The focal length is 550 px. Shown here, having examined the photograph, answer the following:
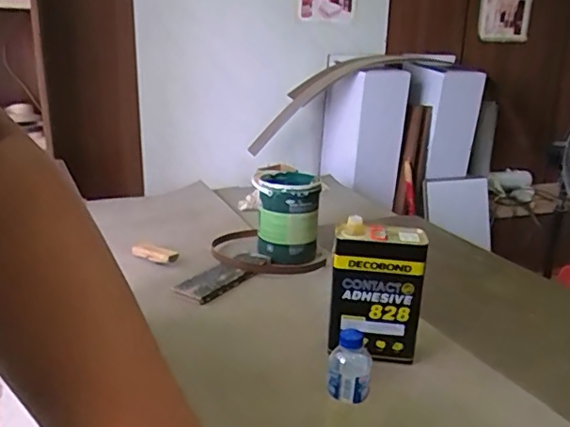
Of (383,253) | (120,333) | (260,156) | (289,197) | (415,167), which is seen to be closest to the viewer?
(120,333)

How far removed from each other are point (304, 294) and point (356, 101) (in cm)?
138.5

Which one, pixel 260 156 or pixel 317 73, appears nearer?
pixel 260 156

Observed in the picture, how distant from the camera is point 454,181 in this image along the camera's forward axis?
250.0 cm

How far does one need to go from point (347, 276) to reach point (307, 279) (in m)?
0.337

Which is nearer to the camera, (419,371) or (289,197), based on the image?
(419,371)

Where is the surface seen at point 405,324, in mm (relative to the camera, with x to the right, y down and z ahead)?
(221, 203, 1004)

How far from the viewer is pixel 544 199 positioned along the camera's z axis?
8.693 ft

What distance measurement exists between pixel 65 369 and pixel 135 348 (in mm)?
33

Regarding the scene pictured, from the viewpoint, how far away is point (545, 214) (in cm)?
253.8

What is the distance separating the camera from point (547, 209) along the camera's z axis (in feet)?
8.340

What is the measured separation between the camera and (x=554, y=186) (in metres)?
2.613

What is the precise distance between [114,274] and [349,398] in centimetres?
50.5

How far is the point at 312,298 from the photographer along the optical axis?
4.317 feet

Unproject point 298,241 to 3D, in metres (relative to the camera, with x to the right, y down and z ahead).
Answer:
(0.036, 0.073, 1.454)

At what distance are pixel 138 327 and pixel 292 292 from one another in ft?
3.483

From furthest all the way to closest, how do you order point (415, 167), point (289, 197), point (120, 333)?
point (415, 167) > point (289, 197) > point (120, 333)

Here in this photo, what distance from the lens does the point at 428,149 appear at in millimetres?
2521

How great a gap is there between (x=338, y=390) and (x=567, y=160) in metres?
2.101

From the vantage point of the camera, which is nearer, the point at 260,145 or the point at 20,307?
the point at 20,307

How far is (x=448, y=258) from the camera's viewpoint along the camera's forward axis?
4.933 ft

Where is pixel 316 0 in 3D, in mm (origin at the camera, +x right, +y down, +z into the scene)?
(156, -1055, 2723)

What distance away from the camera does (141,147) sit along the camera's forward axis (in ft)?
7.702
